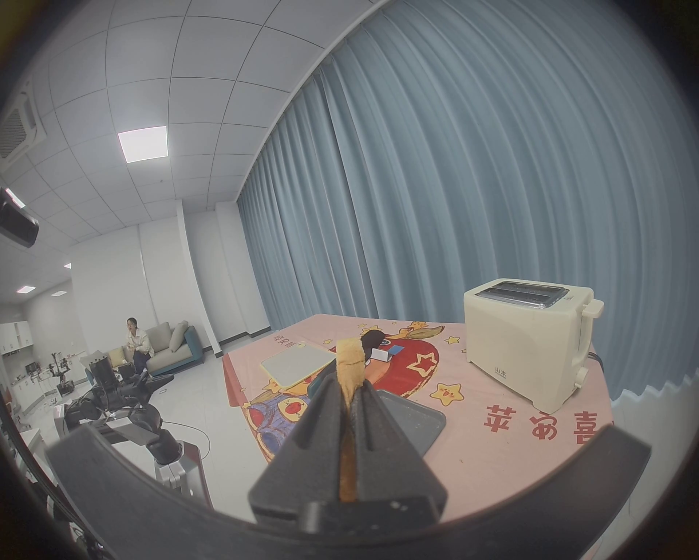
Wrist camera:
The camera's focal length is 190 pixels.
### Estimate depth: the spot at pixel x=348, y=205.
1.352 meters

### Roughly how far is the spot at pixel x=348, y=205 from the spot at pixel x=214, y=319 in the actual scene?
3.525 meters

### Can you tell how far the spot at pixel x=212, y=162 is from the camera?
2.062 meters

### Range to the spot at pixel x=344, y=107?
1.145 meters

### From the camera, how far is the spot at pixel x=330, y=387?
0.079 meters

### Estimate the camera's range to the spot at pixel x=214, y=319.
3.227 meters

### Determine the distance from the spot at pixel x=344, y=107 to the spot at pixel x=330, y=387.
1.740 meters

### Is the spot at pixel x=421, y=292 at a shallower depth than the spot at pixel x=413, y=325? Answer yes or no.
no

